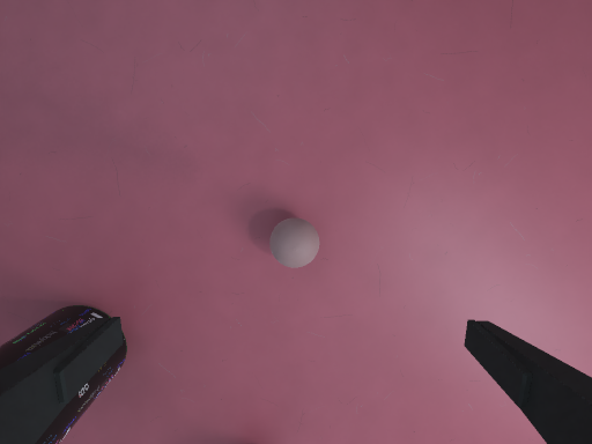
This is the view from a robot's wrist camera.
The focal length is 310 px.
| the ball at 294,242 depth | 7.8 inches. |
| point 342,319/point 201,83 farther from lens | Point 342,319. |
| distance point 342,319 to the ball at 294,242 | 3.4 inches. |
